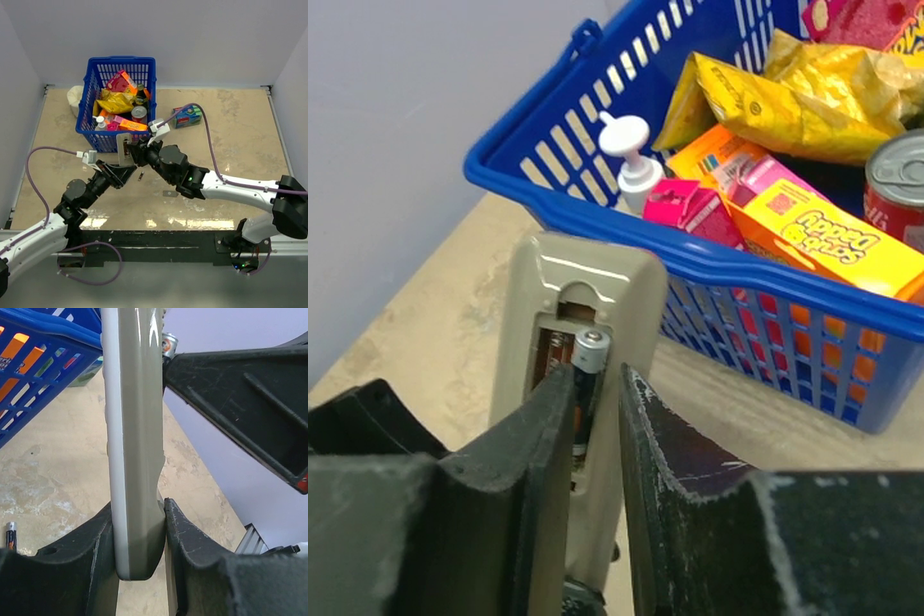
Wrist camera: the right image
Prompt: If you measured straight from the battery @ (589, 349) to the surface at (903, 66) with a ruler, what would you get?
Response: Approx. 364 millimeters

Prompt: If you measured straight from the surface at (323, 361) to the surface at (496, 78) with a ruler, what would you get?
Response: Approx. 413 millimeters

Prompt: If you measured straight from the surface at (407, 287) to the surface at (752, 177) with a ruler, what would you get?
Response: Approx. 425 millimeters

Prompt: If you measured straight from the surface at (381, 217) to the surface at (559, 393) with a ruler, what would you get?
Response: Approx. 558 millimeters

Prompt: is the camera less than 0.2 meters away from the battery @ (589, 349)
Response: Yep

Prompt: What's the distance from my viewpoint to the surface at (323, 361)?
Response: Approx. 592 millimeters

